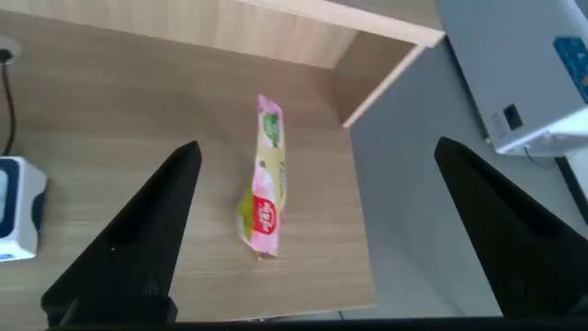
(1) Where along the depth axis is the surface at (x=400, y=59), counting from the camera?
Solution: 0.477 m
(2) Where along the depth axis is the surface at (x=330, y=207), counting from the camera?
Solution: 0.555 m
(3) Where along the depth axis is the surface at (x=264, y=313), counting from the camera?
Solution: 0.449 m
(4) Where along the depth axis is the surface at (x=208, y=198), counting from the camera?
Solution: 0.480 m
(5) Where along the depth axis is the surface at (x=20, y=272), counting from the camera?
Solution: 0.368 m
